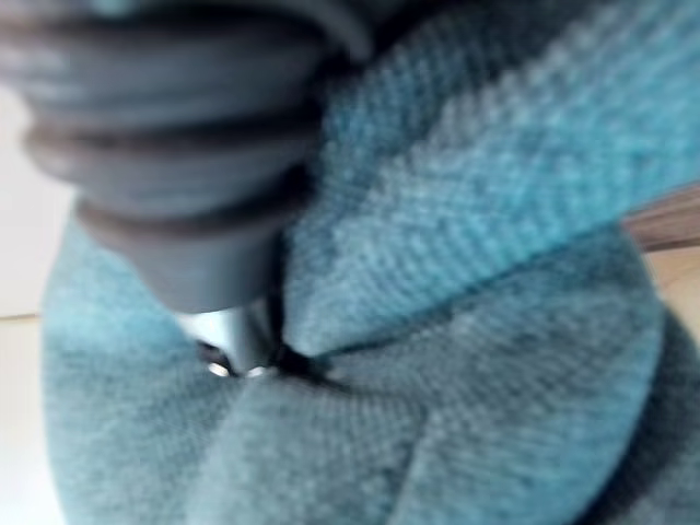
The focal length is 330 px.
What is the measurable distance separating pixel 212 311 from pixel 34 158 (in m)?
0.041

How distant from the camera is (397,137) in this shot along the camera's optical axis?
2.39 inches

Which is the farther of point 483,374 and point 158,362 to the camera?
point 158,362

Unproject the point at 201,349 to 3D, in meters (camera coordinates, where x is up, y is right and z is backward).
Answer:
(-0.017, -0.033, -0.077)

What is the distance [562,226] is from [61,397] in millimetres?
134

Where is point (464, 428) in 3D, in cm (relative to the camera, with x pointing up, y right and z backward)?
(-3.1, 2.5, -6.6)

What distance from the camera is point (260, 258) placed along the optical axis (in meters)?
0.069

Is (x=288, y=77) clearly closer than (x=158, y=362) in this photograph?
Yes

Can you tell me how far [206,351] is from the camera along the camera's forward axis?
0.252 feet

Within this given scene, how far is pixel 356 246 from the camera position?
2.67 inches

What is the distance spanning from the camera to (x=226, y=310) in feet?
0.239

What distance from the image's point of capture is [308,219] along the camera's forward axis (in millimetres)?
71

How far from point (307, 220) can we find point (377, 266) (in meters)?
0.018

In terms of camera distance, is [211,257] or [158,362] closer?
[211,257]

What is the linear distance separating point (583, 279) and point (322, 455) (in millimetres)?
66

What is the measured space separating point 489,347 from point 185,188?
0.066 m

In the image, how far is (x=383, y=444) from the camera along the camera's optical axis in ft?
0.230

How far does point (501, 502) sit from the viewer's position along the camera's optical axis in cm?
6.0

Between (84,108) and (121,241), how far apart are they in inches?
0.89

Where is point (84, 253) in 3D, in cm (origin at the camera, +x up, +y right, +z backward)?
(0.6, -6.9, -8.8)

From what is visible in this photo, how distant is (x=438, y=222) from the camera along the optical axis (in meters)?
0.061
